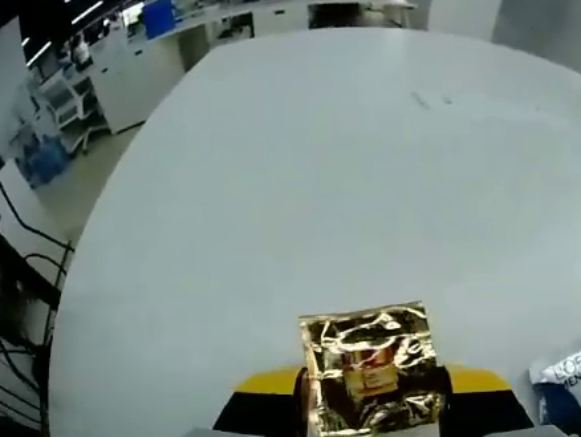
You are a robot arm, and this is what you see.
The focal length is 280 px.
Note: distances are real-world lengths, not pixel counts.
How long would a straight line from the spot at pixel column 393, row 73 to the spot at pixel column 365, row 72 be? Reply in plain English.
That's roughly 4.7 cm.
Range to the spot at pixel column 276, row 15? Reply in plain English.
Its depth is about 164.1 cm.
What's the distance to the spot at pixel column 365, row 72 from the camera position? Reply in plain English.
Close to 42.1 cm.
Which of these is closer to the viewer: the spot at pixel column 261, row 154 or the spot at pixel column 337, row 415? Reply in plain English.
The nearer one is the spot at pixel column 337, row 415.
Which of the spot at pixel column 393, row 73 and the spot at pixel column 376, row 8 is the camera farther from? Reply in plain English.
It would be the spot at pixel column 376, row 8.
